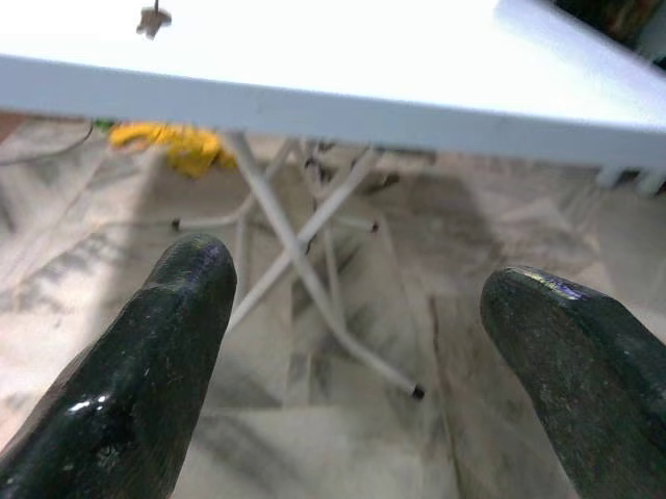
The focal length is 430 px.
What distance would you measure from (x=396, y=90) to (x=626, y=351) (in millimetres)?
312

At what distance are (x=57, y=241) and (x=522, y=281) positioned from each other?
1.234m

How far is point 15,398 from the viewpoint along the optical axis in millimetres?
802

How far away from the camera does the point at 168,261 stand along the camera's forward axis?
0.285 ft

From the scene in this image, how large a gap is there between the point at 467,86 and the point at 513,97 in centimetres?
4.4

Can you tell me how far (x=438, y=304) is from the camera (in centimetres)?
114.7

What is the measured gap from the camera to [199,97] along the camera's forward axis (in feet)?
1.008

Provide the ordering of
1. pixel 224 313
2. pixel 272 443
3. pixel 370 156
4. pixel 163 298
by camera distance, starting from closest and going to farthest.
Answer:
pixel 163 298
pixel 224 313
pixel 370 156
pixel 272 443

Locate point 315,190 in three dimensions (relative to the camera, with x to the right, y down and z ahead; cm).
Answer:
(-4.0, -10.4, 76.5)

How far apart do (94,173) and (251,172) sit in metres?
0.926

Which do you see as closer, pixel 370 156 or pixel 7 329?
pixel 370 156

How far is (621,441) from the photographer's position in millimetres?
63

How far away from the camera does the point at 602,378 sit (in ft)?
0.218

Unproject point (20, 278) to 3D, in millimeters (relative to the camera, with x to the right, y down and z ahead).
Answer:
(-738, 70, 976)

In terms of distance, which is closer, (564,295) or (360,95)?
(564,295)

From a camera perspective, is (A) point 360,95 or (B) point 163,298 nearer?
(B) point 163,298

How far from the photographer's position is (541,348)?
8.3 centimetres

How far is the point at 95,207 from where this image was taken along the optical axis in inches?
46.23

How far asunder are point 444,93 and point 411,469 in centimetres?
75.3

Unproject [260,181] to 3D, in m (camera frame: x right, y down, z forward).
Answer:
(-0.110, -0.095, 0.603)

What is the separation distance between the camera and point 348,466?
828 mm

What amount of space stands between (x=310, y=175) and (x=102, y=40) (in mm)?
496

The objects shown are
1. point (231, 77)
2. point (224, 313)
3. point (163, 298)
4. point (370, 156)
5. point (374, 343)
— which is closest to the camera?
point (163, 298)
